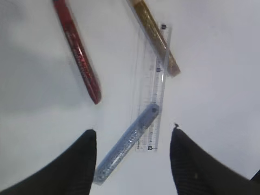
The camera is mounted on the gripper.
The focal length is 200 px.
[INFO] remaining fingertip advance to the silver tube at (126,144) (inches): 4.5
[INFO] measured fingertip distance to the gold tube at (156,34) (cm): 15.3
